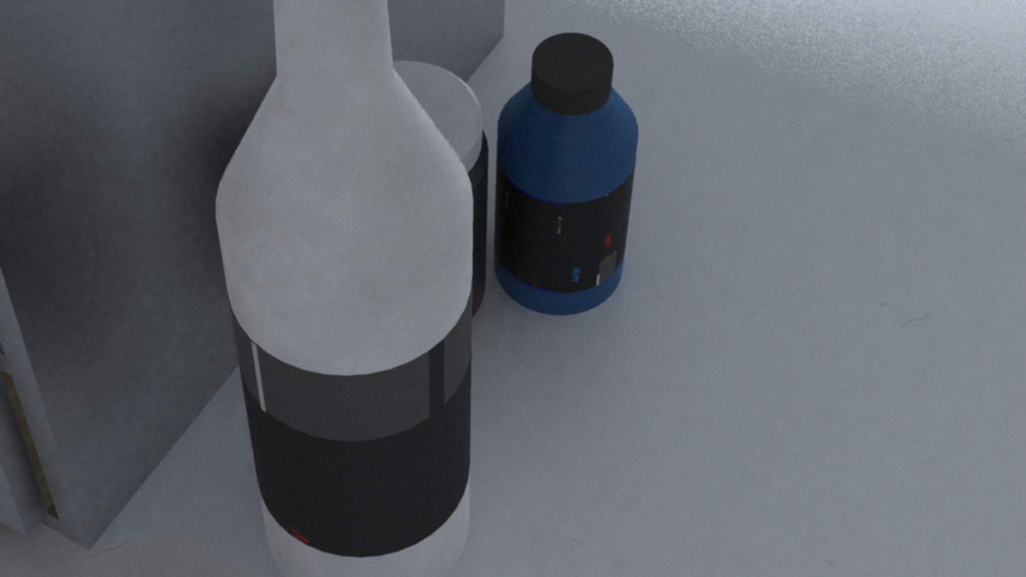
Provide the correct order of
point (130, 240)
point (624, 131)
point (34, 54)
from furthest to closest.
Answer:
point (624, 131)
point (130, 240)
point (34, 54)

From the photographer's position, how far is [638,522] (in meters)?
0.699

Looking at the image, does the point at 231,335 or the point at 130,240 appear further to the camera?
the point at 231,335

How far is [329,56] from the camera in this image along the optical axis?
1.576 ft

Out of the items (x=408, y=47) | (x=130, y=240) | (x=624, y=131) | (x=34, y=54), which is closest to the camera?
(x=34, y=54)

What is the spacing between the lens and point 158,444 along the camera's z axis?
2.304ft

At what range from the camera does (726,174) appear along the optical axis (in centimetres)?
80.7

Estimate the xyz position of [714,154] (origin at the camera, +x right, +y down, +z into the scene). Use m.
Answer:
(0.088, -0.059, 0.814)

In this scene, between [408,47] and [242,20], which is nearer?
[242,20]

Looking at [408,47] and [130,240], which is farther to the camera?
[408,47]

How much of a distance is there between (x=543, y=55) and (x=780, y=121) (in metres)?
0.182

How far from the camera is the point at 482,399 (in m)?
0.732

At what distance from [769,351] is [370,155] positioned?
288 mm

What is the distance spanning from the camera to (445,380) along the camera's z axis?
0.582 metres

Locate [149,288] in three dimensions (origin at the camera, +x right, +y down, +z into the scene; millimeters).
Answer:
(-126, 0, 643)

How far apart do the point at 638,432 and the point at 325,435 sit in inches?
7.03

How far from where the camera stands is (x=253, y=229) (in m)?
0.526

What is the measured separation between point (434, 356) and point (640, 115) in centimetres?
29.0

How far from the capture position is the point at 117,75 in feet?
1.858

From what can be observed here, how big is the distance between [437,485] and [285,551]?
0.235ft

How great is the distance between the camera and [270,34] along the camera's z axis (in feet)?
2.118

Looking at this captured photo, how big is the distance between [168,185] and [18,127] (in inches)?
3.87

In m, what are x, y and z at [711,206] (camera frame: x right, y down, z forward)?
(0.085, -0.035, 0.795)
